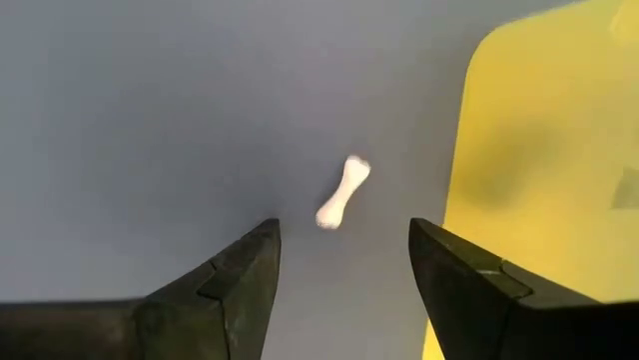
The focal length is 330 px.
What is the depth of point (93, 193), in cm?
8.7
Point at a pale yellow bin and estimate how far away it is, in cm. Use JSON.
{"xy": [540, 149], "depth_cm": 9.0}
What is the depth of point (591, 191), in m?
0.08
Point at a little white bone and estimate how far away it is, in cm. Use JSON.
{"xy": [342, 192], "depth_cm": 11.0}
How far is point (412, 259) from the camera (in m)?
0.10
